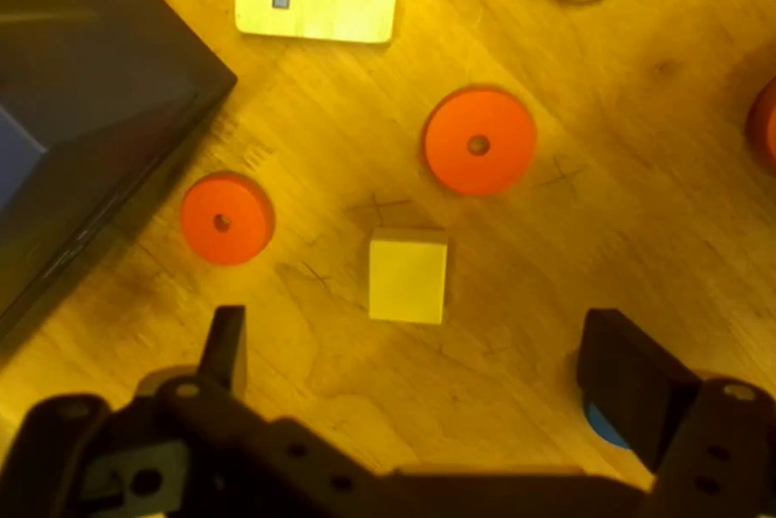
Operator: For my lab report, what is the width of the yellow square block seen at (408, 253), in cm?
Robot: I'd put it at 2.7 centimetres.
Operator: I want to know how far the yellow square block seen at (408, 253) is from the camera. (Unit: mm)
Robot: Somewhere near 225 millimetres.
